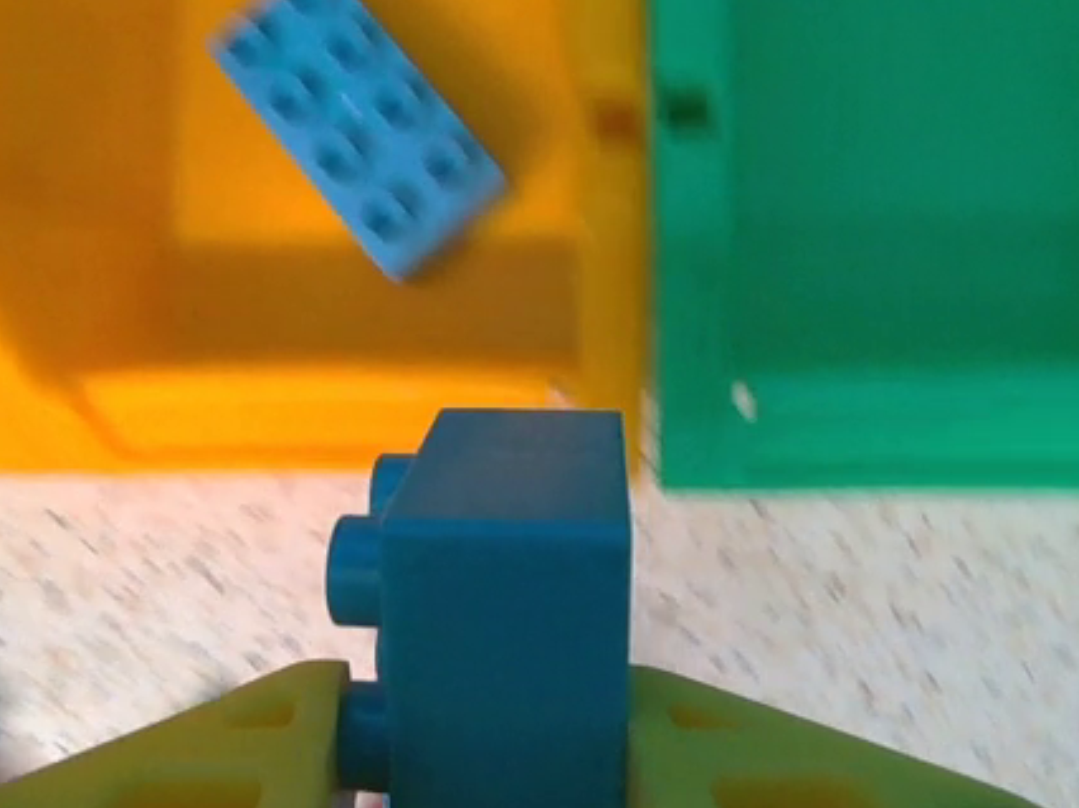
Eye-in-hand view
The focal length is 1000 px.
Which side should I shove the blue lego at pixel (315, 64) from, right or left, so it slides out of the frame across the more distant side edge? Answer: Left
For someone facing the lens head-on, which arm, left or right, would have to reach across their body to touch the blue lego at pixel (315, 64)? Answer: Left
